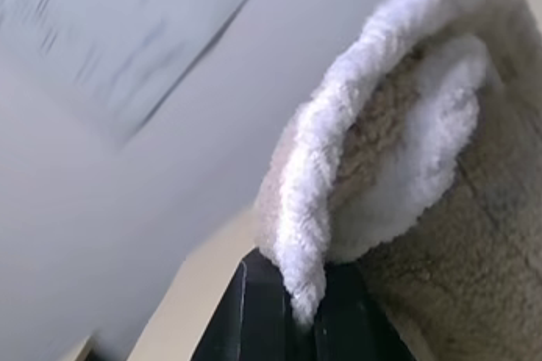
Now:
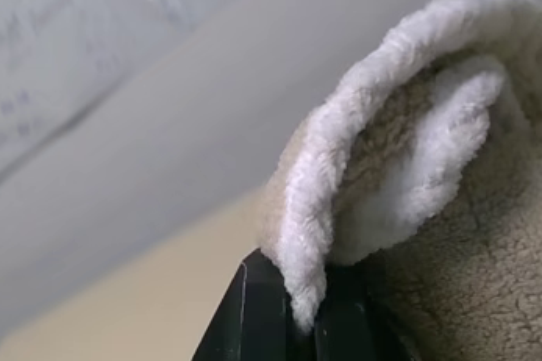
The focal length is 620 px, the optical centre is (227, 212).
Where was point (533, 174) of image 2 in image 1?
moved
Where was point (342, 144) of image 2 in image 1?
moved
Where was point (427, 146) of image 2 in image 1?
moved
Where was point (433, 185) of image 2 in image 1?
moved
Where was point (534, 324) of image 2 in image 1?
moved
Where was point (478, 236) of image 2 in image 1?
moved
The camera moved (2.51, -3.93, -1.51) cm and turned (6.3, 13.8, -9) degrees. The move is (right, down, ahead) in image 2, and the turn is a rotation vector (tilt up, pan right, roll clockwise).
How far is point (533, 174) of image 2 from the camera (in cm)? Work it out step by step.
Same point in image 1: it moved, so can't triangulate
Depth ≈ 12.0 cm
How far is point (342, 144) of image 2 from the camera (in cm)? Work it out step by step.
Same point in image 1: it moved, so can't triangulate
Depth ≈ 10.5 cm
